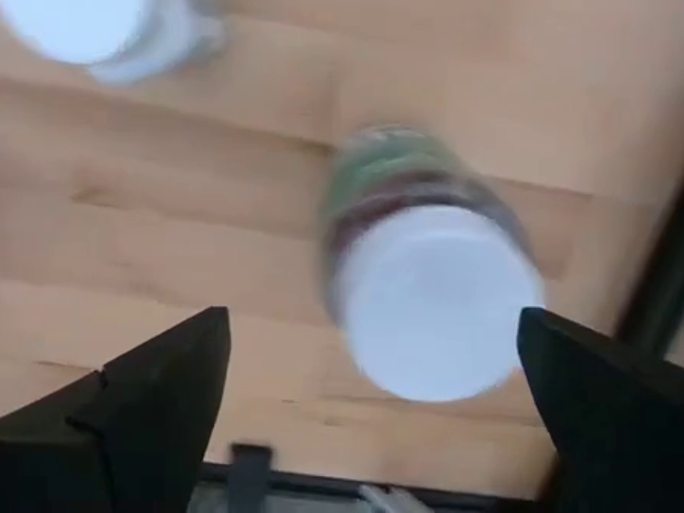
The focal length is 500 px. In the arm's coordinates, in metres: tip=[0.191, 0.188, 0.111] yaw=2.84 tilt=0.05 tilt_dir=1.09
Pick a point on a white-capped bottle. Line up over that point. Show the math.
White-capped bottle: pixel (436, 287)
Spot straight below the gripper: (375, 286)
Error right in the image: about 0.016 m
Error up in the image: about -0.001 m
Image right, in the arm's axes = (cos(yaw), sin(yaw)) = (cos(2.84), sin(2.84)) = (-0.955, 0.297)
Image up, in the arm's axes = (-sin(yaw), cos(yaw)) = (-0.297, -0.955)
Move = error right * image right + error up * image up = 0.016 * (-0.955, 0.297) + (-0.001) * (-0.297, -0.955) = (-0.015, 0.006) m
Target = tip + move = (0.191, 0.188) + (-0.015, 0.006) = (0.176, 0.194) m
Length of the move = sqrt((-0.015)^2 + 0.006^2) = 0.016 m
Lined up to begin with (within 0.02 m)? 0.016 < 0.02, so yes
